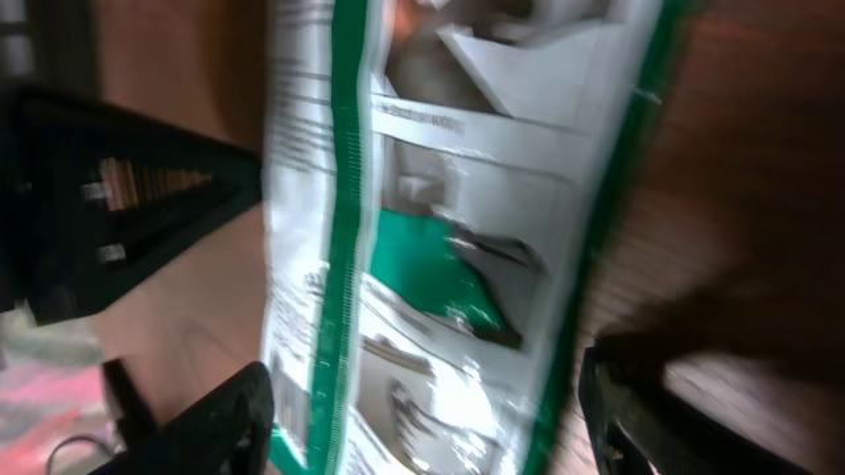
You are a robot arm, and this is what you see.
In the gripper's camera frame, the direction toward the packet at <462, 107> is up.
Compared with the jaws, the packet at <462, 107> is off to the right.
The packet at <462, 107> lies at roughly 10.9 cm from the camera.
